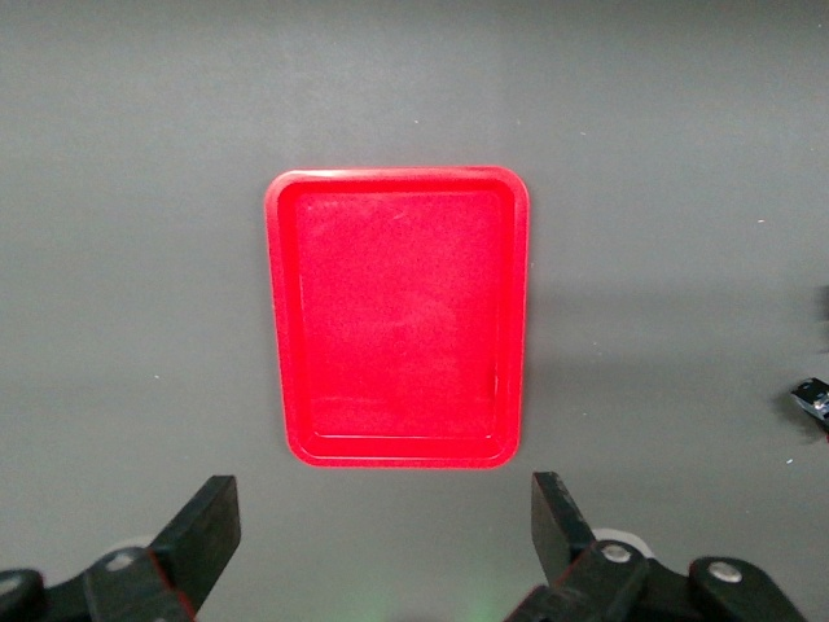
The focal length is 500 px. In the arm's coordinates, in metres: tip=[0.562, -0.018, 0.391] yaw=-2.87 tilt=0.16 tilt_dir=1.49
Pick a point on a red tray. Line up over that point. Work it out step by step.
Red tray: at (398, 264)
Going straight down, the gripper lands at: (428, 289)
Error right in the image ≈ -0.031 m
Error up in the image ≈ 0.026 m
Image right, in the arm's axes = (cos(yaw), sin(yaw)) = (cos(-2.87), sin(-2.87)) = (-0.963, -0.268)
Image up, in the arm's axes = (-sin(yaw), cos(yaw)) = (0.268, -0.963)
Move = error right × image right + error up × image up = -0.031 × (-0.963, -0.268) + 0.026 × (0.268, -0.963) = (0.037, -0.017) m
Target = tip + move = (0.562, -0.018) + (0.037, -0.017) = (0.599, -0.035) m
Length of the move = √(0.037² + (-0.017)²) = 0.041 m
Lined up before the move (within 0.02 m)? 0.041 ≥ 0.02, so no
